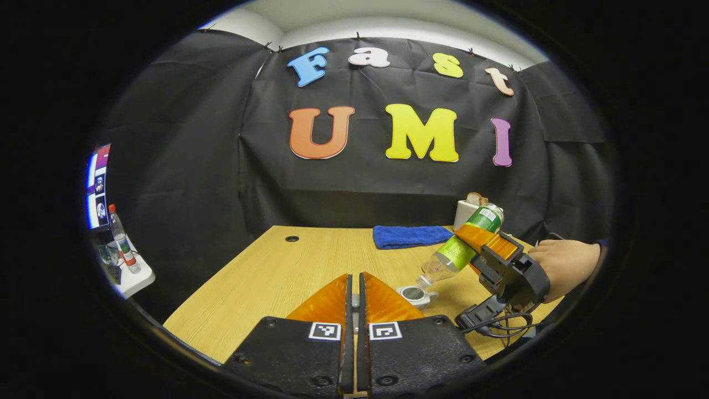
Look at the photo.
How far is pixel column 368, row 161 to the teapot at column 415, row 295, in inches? approx 24 in
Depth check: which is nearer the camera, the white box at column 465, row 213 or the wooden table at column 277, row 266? Going with the wooden table.
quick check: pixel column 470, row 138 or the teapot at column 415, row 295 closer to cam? Should be the teapot at column 415, row 295.
